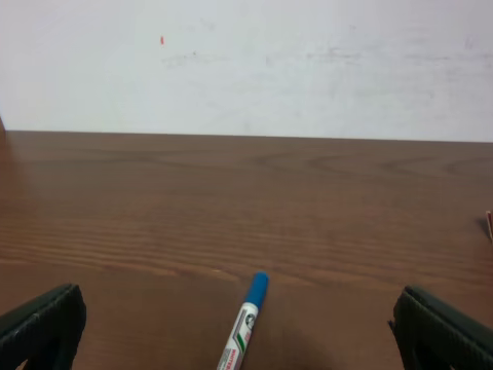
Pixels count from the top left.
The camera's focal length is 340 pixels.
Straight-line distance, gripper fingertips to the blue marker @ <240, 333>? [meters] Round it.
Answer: Around 0.18 m to the blue marker @ <240, 333>.
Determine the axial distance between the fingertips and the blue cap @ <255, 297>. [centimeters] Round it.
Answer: 14 cm forward.
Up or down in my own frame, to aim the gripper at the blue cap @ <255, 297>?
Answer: Shift down.
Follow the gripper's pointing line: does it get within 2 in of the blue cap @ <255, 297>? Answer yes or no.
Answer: No
